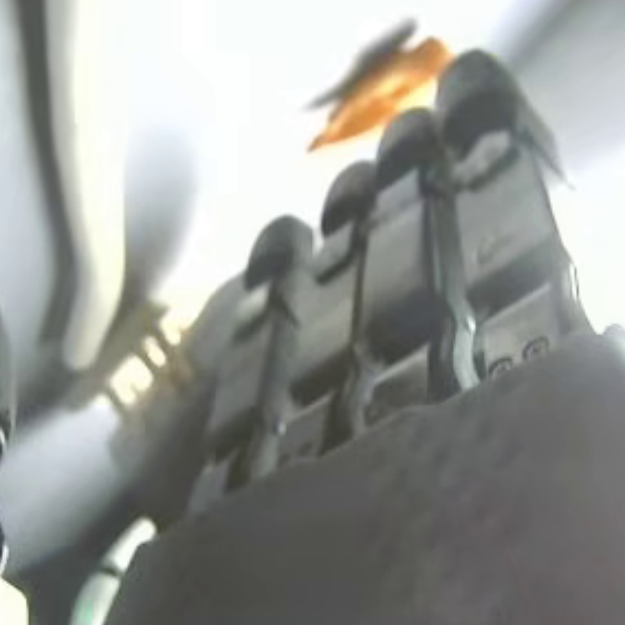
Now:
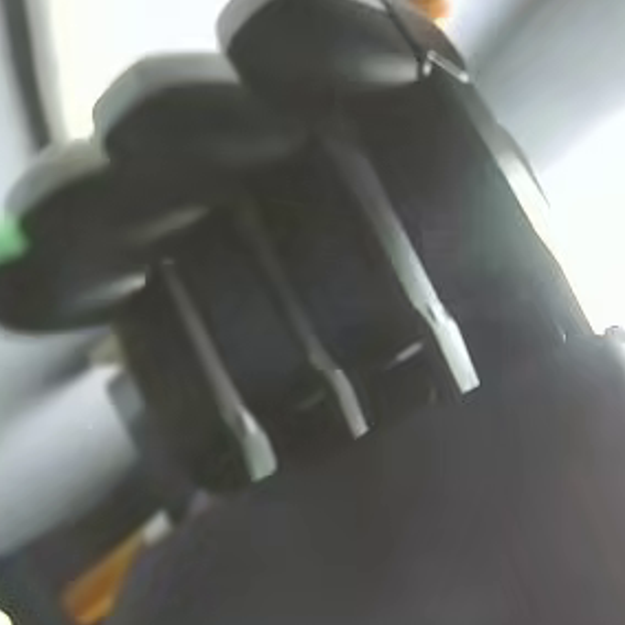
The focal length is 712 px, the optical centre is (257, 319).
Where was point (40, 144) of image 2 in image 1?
[52, 194]
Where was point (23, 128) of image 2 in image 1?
[35, 180]
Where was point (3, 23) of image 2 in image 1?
[24, 80]
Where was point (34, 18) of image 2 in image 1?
[56, 77]
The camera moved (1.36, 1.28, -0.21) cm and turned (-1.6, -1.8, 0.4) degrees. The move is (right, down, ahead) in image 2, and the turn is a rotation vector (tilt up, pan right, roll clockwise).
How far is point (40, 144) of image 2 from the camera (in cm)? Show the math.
Match in image 1: (52, 194)
Lens distortion: small
Without the rotation = (52, 194) rotated by (1.6, 1.8, -0.4) degrees = (74, 176)
Disparity in x = 74 - 40 = 34 px
Pixels from centre = 74 - 257 = -183 px
Depth = (focal length · move right - pixels from centre · move ahead) / disparity = (712 · 1.36 - (-183) · (-0.21)) / 34 = (968.32 - 38.43) / 34 = 929.89 / 34 = 27.3 cm
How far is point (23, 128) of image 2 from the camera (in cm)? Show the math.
Match in image 1: (35, 180)
Lens distortion: small
Without the rotation = (35, 180) rotated by (1.6, 1.8, -0.4) degrees = (57, 162)
Disparity in x = 57 - 23 = 34 px
Pixels from centre = 57 - 257 = -200 px
Depth = (focal length · move right - pixels from centre · move ahead) / disparity = (712 · 1.36 - (-200) · (-0.21)) / 34 = (968.32 - 42) / 34 = 926.32 / 34 = 27.2 cm
